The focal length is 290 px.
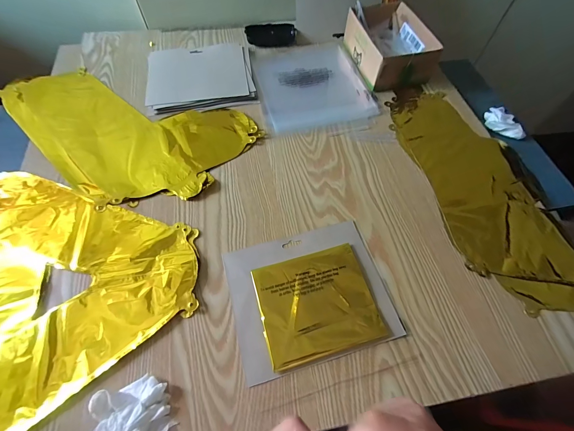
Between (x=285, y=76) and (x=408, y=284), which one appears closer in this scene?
(x=408, y=284)

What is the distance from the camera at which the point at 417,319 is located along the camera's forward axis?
1.162ft

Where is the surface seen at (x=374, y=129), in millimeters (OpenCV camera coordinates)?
(161, -157, 523)

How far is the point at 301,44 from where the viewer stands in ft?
2.183

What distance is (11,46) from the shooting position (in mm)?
796

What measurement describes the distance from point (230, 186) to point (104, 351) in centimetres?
26.8

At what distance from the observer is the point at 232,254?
395mm

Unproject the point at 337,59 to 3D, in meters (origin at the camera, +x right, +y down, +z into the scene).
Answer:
(0.112, -0.342, 0.628)

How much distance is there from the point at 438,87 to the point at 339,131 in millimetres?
248

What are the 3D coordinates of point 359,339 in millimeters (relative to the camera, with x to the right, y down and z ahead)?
(86, 146, 337)

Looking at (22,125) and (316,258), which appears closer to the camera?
(316,258)

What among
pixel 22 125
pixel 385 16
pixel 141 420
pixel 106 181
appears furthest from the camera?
pixel 385 16

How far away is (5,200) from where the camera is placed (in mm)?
436

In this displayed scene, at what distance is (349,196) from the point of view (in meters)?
0.447

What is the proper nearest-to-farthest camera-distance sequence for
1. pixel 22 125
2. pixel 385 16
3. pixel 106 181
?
pixel 106 181 → pixel 22 125 → pixel 385 16

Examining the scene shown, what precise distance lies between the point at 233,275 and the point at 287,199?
142mm

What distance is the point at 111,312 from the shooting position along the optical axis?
1.157 feet

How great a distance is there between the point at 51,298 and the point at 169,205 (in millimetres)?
186

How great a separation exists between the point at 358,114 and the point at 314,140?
10.7 cm

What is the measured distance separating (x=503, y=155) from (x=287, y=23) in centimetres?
52.5

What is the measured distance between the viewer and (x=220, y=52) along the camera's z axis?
2.030 ft

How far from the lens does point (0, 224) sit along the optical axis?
418 mm

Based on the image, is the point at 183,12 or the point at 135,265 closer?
the point at 135,265
